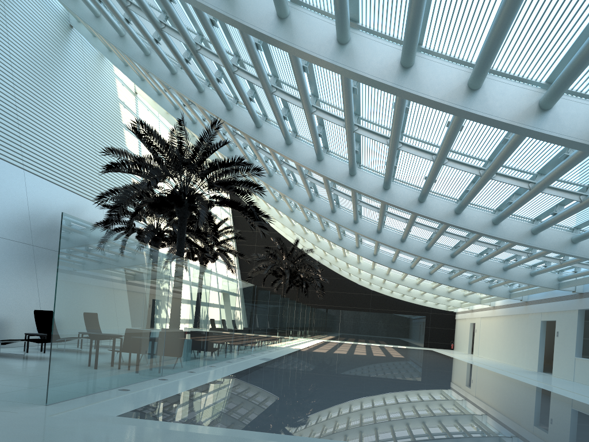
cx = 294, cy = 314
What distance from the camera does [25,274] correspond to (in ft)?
51.7

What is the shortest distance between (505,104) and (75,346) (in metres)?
6.90

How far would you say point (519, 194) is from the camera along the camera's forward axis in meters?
11.1

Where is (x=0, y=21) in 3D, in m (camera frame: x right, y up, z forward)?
(-9.61, 9.55, 16.37)

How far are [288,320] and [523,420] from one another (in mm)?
19725

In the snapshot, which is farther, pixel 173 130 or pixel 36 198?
pixel 36 198

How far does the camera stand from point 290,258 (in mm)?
33170

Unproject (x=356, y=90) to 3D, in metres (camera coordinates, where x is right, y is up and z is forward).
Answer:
(1.07, 3.84, 8.59)

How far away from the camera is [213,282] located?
1383cm

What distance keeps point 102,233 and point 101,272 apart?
2.02 feet

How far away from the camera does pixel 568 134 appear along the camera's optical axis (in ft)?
21.5

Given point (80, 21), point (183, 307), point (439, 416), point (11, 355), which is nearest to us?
point (439, 416)

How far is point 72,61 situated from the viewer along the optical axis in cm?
2071

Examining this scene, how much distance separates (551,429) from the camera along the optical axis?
27.2 ft

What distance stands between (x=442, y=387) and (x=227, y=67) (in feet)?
30.7

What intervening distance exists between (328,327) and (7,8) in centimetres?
3089

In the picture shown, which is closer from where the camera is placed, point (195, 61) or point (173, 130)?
point (195, 61)

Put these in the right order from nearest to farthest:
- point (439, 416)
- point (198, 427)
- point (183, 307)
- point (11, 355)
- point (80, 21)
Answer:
1. point (198, 427)
2. point (439, 416)
3. point (183, 307)
4. point (11, 355)
5. point (80, 21)

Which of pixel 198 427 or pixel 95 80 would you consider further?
pixel 95 80

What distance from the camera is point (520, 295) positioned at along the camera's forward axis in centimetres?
2242

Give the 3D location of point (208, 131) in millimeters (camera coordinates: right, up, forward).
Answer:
(-2386, 5071, 13914)

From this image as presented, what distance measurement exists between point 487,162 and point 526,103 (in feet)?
10.7

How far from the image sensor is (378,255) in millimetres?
24979
